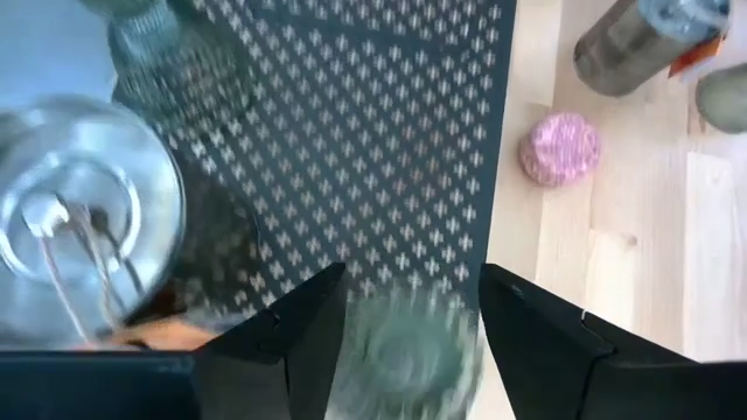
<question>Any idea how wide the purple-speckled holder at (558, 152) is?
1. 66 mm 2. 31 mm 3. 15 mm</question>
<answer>1</answer>
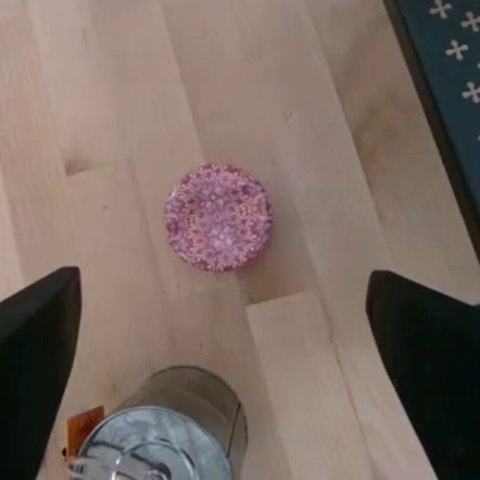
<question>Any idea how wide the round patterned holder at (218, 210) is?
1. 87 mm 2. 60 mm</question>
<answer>2</answer>
